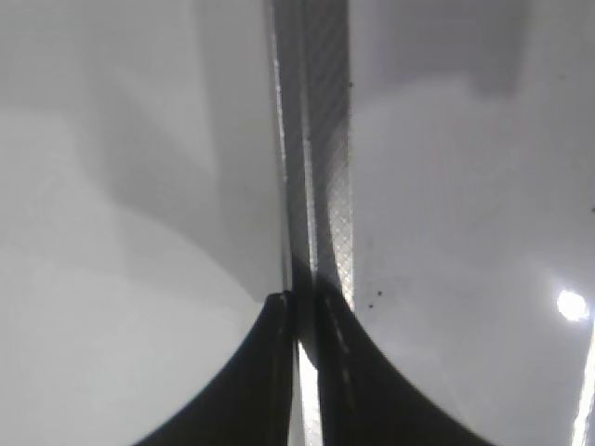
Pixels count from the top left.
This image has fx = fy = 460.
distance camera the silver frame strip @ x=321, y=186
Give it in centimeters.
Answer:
Maybe 10.8 centimeters.
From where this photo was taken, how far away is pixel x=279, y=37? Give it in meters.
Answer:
About 0.094 meters from the camera.
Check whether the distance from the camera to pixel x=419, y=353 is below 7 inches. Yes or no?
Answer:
yes
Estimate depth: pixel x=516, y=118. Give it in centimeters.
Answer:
Roughly 10.7 centimeters from the viewpoint.
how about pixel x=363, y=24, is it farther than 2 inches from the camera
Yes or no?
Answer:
yes
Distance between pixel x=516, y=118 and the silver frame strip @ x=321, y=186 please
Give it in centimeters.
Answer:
My estimate is 4.8 centimeters.
